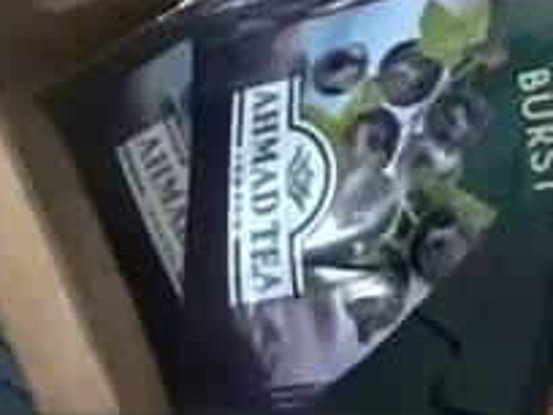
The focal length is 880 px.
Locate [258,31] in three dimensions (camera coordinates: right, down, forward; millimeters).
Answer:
(-2, -24, 121)

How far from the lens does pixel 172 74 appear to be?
0.415ft

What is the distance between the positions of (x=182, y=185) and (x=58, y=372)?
27mm

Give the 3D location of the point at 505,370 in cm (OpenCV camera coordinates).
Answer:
(1.7, 1.2, 6.4)

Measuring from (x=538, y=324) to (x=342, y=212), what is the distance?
1.70 inches

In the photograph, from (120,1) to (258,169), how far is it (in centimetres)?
3.9

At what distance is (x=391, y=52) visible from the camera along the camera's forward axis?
0.109 m

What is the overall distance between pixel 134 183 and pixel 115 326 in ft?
0.062

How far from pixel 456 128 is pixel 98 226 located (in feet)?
0.171

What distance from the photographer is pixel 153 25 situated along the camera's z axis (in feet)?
0.428

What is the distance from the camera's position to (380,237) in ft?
0.353

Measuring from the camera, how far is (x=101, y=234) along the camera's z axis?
5.04 inches

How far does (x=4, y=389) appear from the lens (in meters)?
0.156

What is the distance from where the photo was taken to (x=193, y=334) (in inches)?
4.69

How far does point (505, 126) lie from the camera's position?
10.0 centimetres

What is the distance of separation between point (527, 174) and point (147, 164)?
0.053 meters

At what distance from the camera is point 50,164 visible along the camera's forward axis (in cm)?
13.3

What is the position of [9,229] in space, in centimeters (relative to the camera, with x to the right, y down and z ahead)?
(-3.1, 0.2, 11.7)
